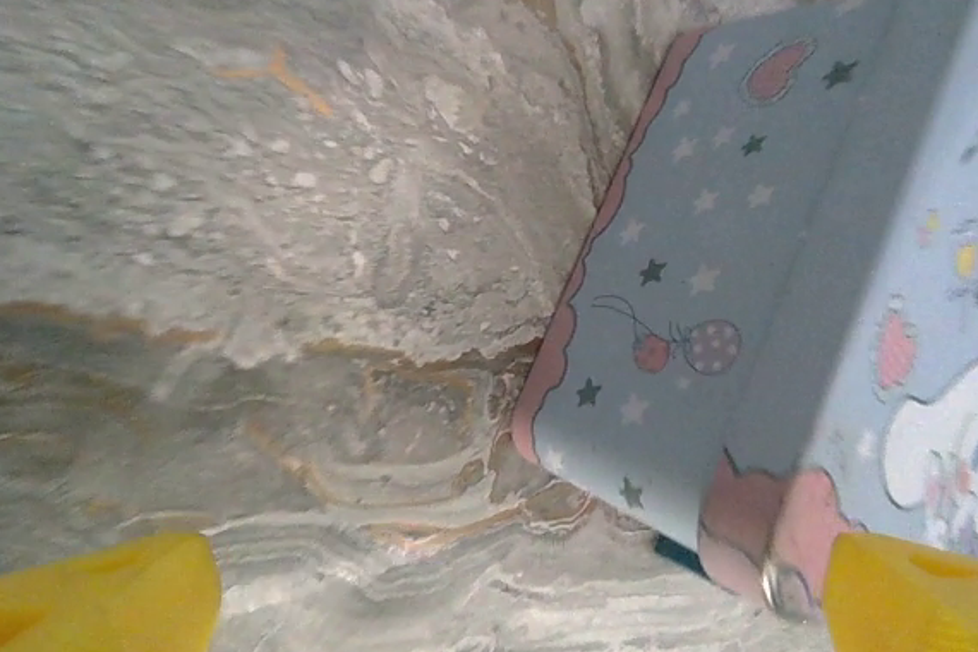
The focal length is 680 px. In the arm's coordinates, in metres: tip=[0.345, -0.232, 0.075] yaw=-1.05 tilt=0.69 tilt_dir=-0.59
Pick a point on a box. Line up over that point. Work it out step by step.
Box: at (796, 350)
Going straight down, the gripper lands at: (346, 449)
Error right in the picture ≈ 0.055 m
Error up in the picture ≈ 0.026 m
Picture right, in the arm's axes = (cos(yaw), sin(yaw)) = (cos(-1.05), sin(-1.05)) = (0.498, -0.867)
Picture up, in the arm's axes = (-sin(yaw), cos(yaw)) = (0.867, 0.498)
Move = error right × picture right + error up × picture up = 0.055 × (0.498, -0.867) + 0.026 × (0.867, 0.498) = (0.050, -0.035) m
Goal = tip + move = (0.345, -0.232) + (0.050, -0.035) = (0.395, -0.267) m
Length of the move = √(0.050² + (-0.035)²) = 0.061 m
Lined up before moving (within 0.02 m)? 0.061 ≥ 0.02, so no
